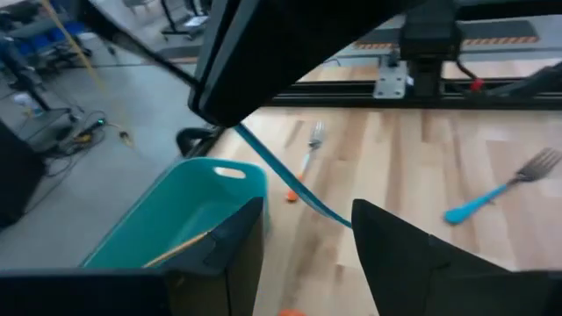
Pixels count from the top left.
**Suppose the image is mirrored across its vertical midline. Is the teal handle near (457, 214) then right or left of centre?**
left

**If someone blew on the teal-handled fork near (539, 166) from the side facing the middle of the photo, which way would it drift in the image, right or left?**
right

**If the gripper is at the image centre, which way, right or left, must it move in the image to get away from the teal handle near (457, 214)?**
left

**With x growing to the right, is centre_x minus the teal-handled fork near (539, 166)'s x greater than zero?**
no

